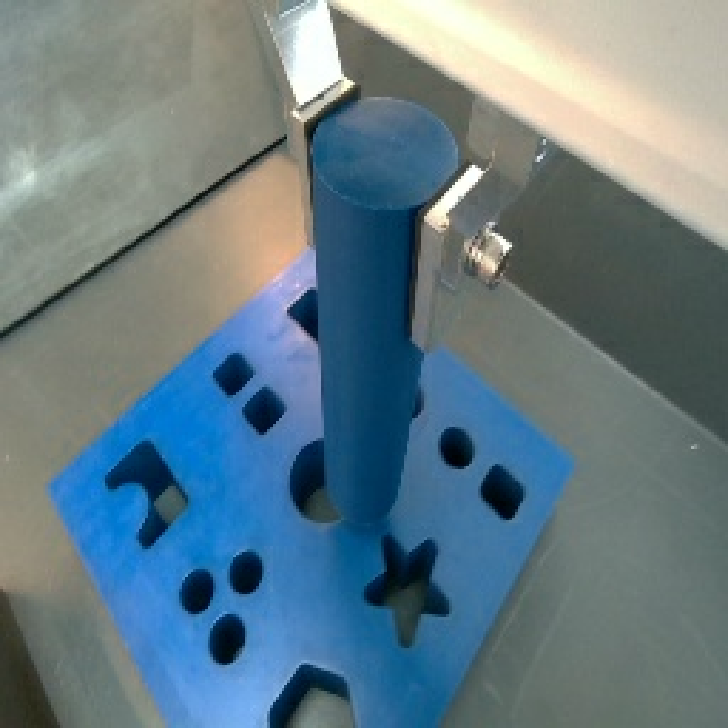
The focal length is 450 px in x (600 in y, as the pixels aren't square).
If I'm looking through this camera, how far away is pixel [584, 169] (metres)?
0.325 m.
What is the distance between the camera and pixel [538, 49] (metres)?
0.075 m.
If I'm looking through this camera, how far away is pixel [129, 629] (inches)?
8.8 in.
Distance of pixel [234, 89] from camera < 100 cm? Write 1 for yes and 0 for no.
1
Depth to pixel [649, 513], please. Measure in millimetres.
304 mm.
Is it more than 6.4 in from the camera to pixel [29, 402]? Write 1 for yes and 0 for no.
1
